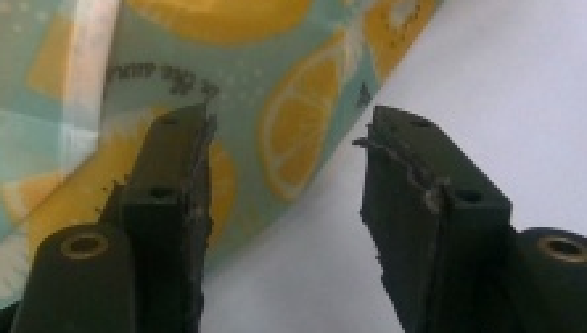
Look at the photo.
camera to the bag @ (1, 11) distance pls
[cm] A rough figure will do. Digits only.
10
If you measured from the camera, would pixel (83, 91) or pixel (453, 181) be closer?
pixel (453, 181)
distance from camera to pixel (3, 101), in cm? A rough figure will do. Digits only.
10
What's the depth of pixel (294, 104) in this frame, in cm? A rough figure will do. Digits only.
13
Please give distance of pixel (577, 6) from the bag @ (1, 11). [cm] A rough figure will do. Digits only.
20
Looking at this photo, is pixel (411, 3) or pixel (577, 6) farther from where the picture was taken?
pixel (577, 6)
